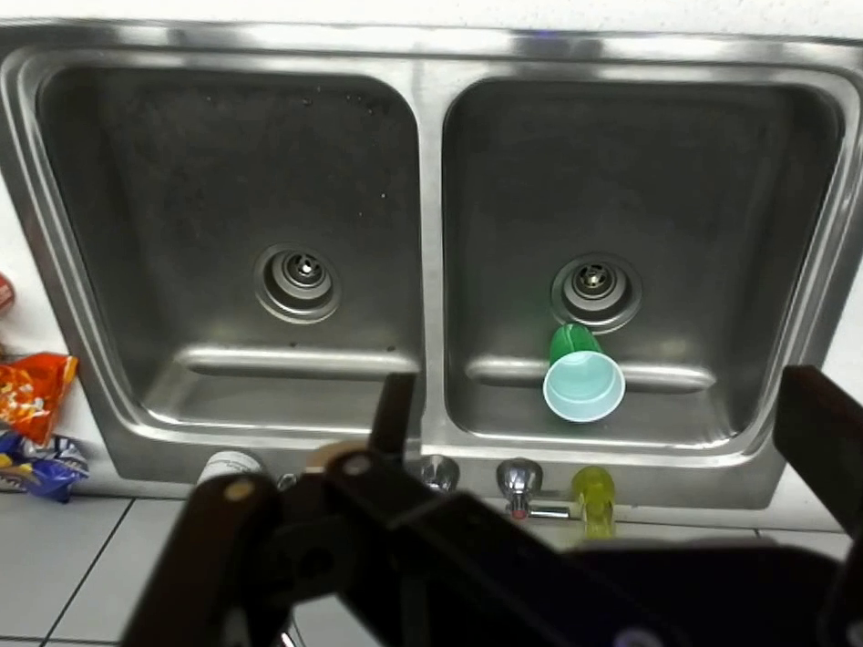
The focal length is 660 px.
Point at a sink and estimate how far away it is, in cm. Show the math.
Position in the image: (431, 229)
Opposite edges: (34, 258), (850, 283)
Size in the image = √((850 - 34)² + (283 - 258)²) = 816 px
Real size ≈ 83.3 cm
Distance from the camera = focal length · real size / size in the image = 660 · 83.3 / 816 = 67.4 cm
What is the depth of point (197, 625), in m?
0.08
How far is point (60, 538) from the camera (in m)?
0.83
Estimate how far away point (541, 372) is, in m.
0.86
